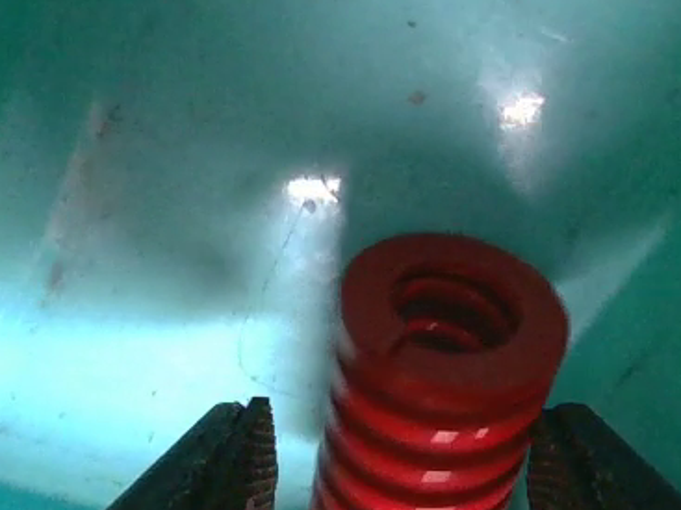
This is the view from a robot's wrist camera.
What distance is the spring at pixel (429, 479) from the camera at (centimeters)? Measured from the camera, the spring at pixel (429, 479) is 9.0cm away.
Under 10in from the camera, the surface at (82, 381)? yes
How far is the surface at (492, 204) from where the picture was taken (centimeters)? The surface at (492, 204) lies at roughly 10.0cm from the camera.
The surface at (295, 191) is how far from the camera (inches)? Relative to the camera, the surface at (295, 191) sits at a depth of 4.0in.
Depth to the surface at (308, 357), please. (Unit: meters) The camera sees the surface at (308, 357) at a depth of 0.119m.
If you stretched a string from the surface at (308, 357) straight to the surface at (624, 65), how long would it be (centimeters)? The Euclidean distance from the surface at (308, 357) to the surface at (624, 65) measures 6.5cm.
